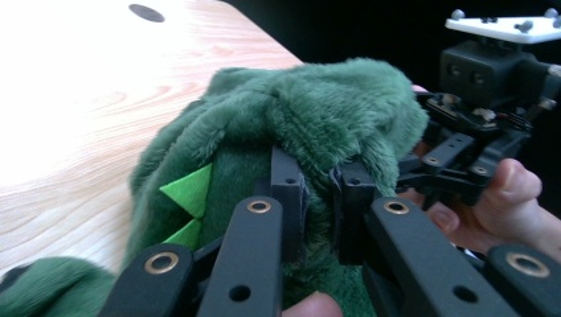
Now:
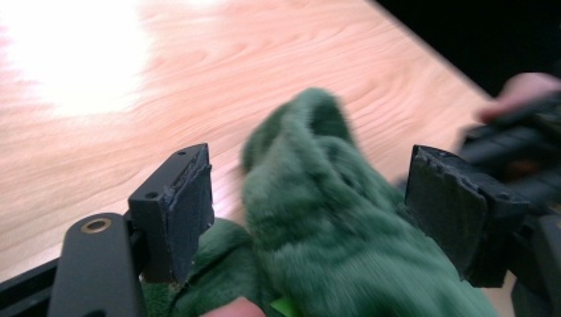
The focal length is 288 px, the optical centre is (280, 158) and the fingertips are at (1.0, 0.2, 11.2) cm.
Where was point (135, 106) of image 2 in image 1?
[48, 146]
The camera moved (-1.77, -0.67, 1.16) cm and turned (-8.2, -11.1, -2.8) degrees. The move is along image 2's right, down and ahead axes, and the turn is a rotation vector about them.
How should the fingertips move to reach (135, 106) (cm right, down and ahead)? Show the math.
Same point in image 1: (48, 146)
Lens distortion: small, but the parallax is too slight for a reliable depth
Estimated depth ~ 20.7 cm
Right of the camera = (x - centre x) * depth / focal length = (135 - 280) * 20.7 / 288 = -10.4 cm
Down from the camera = (y - centre y) * depth / focal length = (106 - 158) * 20.7 / 288 = -3.7 cm
From the fingertips = (right, down, depth) - fingertips = (-10.4, -3.7, 20.7) - (1.0, 0.2, 11.2) = (-11.4, -3.9, 9.5) cm
Is that point where the fingertips would close? no
